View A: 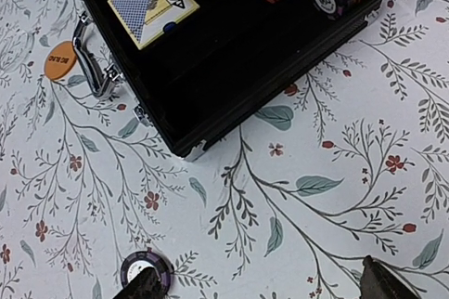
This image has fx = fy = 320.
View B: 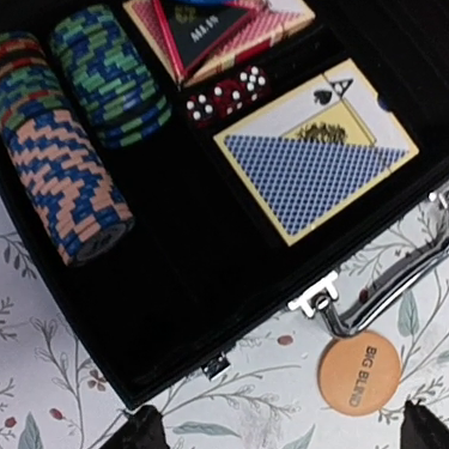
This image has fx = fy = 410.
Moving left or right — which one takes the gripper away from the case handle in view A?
Right
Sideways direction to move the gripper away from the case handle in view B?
Left
